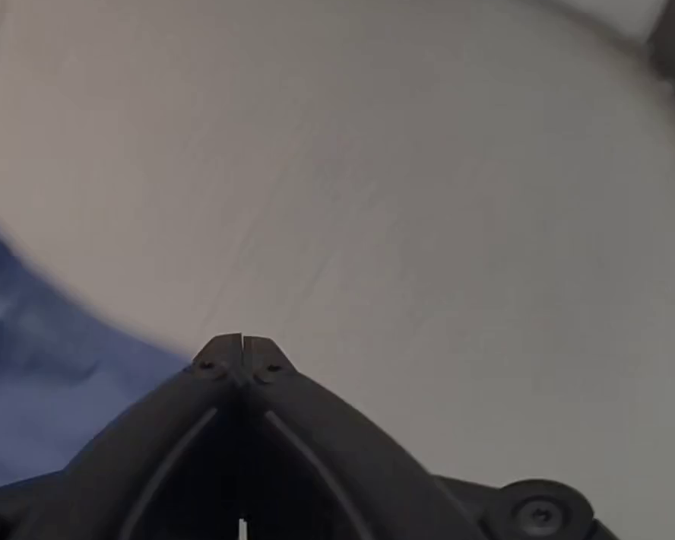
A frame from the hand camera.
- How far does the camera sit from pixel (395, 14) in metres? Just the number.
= 0.617
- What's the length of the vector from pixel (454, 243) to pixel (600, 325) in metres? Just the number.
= 0.174
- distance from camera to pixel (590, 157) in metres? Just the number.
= 0.542
